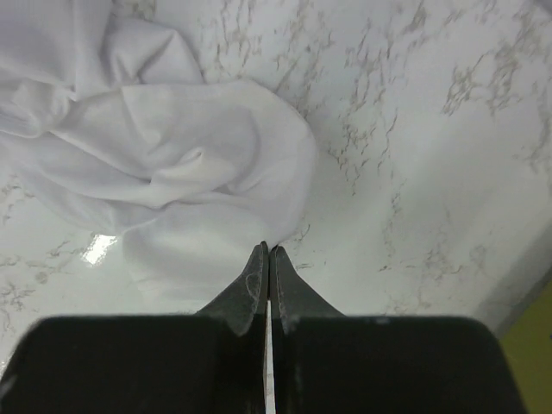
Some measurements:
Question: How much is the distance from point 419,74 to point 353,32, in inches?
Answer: That's roughly 3 in.

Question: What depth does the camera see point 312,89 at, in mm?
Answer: Depth: 339 mm.

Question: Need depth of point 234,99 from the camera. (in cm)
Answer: Its depth is about 35 cm.

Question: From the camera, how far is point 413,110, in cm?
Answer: 34 cm.

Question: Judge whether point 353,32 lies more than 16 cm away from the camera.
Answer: yes

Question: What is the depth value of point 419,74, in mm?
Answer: It's roughly 338 mm from the lens.

